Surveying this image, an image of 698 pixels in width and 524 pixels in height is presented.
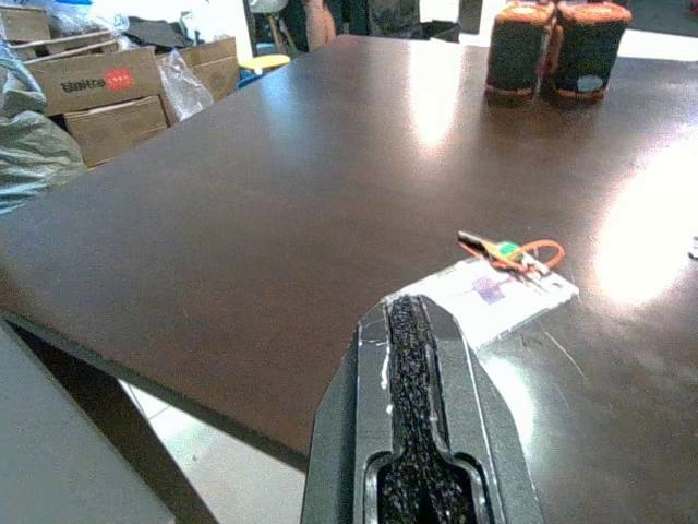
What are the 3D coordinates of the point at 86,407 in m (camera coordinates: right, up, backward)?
(-0.280, -0.149, -0.467)

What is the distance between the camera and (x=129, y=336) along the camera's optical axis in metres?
0.267

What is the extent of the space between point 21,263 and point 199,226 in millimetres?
129

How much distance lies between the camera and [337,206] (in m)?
0.363

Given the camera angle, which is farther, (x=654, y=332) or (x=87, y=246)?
(x=87, y=246)

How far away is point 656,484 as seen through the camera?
0.182m

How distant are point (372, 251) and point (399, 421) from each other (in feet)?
0.805

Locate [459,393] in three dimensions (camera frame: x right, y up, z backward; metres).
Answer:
(0.017, -0.021, -0.072)

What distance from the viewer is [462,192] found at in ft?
1.199

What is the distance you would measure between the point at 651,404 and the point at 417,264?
5.76 inches

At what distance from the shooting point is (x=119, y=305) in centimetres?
28.9

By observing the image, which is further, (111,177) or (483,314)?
(111,177)

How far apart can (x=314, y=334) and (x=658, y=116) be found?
0.436 meters

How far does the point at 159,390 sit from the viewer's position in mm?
243

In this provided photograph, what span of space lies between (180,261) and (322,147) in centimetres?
19.6

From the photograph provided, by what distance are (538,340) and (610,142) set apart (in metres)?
0.279

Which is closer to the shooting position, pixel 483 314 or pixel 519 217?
pixel 483 314

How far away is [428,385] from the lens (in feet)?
0.247

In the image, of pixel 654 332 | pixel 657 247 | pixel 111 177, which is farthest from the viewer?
pixel 111 177

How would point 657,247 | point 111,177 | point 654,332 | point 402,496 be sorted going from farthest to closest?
point 111,177, point 657,247, point 654,332, point 402,496

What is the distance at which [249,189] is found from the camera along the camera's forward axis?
39.4cm

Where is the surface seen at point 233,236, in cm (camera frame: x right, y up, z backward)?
(-9.2, 2.2, -34.0)

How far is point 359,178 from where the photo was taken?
0.396 m
